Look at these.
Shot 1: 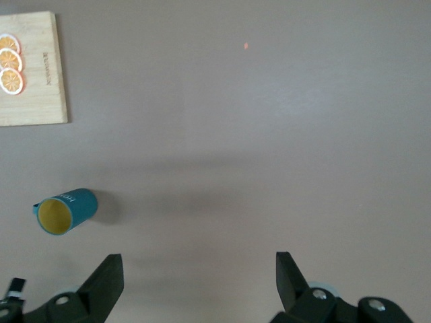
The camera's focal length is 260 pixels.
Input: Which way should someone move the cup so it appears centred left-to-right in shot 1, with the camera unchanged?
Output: Right.
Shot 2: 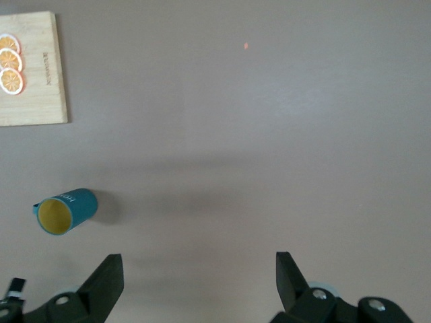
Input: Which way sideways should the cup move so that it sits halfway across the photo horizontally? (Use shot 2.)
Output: Right.
